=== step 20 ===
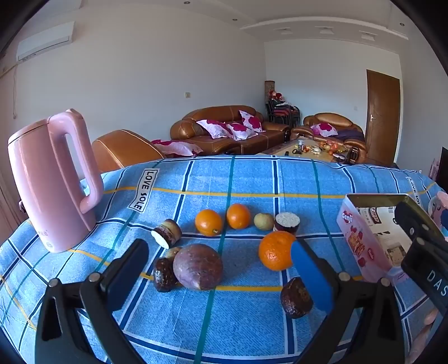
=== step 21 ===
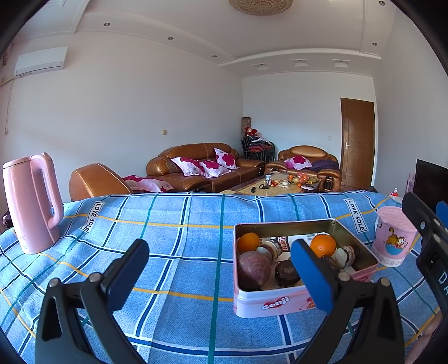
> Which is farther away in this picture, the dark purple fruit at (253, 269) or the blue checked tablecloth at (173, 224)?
the blue checked tablecloth
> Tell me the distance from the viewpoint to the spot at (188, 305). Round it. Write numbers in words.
seventeen centimetres
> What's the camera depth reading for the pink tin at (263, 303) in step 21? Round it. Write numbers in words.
fourteen centimetres
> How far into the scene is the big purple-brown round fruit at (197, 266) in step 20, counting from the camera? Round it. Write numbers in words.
fourteen centimetres
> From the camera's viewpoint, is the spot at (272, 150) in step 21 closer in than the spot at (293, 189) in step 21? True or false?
false
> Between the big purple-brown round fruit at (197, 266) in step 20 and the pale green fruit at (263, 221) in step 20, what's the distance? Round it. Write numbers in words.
twelve centimetres
